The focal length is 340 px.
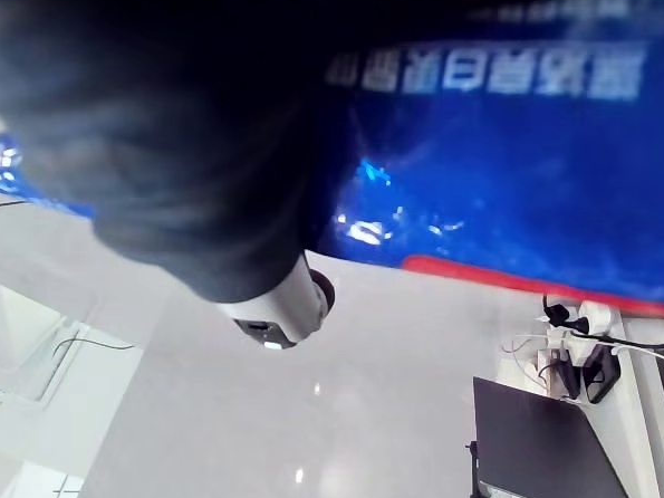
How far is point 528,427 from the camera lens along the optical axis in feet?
2.747

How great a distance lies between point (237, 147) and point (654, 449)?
3.175 feet

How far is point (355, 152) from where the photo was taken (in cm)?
7.8

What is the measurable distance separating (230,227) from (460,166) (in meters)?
0.050

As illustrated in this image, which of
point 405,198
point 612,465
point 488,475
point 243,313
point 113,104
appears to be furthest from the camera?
point 612,465

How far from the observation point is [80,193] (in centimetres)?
6.8

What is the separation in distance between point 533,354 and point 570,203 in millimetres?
1412

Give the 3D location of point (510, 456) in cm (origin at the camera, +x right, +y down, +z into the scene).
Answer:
(38.6, 44.7, 71.3)

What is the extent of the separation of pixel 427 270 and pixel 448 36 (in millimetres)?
52

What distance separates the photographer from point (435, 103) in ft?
0.224

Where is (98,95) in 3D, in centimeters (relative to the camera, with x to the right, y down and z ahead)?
(-3.6, -2.4, 5.3)

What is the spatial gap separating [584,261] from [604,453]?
1036mm

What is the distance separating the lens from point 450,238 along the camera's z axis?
8.1 centimetres

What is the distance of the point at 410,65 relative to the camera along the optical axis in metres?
0.068

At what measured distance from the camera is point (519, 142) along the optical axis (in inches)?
2.59

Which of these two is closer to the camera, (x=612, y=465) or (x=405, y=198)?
(x=405, y=198)

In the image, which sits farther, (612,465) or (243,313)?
(612,465)

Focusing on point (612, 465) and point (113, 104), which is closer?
point (113, 104)

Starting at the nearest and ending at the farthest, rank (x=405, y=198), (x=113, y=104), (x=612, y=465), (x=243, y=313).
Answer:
(x=113, y=104)
(x=405, y=198)
(x=243, y=313)
(x=612, y=465)

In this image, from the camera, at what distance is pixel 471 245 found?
79mm

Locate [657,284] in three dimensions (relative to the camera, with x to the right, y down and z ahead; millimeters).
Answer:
(65, 7, 67)

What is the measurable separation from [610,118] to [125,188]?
90mm

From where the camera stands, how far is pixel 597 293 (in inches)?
2.88
